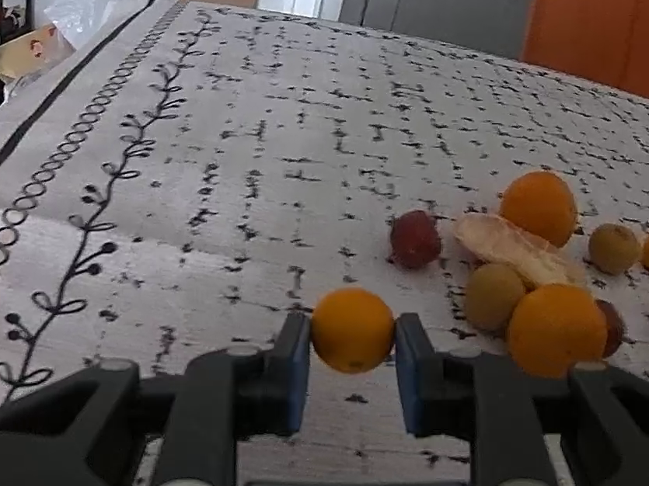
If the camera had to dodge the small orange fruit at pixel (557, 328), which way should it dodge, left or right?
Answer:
Left
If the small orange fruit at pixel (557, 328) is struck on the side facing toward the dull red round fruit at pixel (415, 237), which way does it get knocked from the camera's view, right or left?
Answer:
Right
